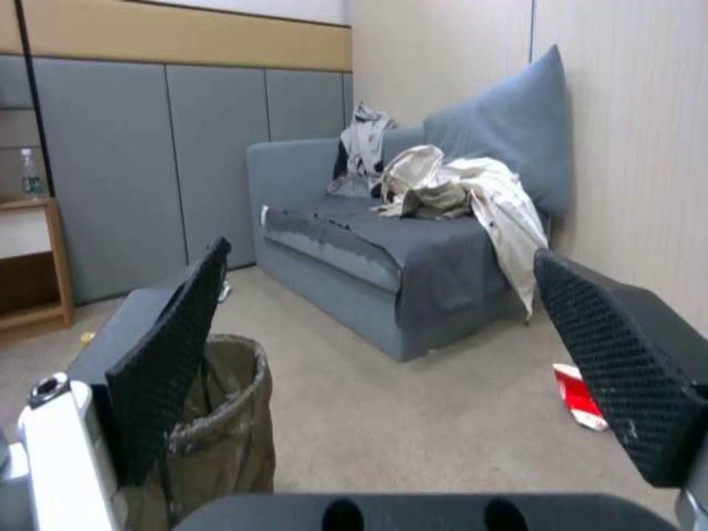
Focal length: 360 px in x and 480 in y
How far is the trash can from where the picture was taken? (in meters)
0.42
What distance is pixel (306, 40) from the camera at? (in meters)
2.09
what depth is pixel (18, 341) at
(in meters)
1.40
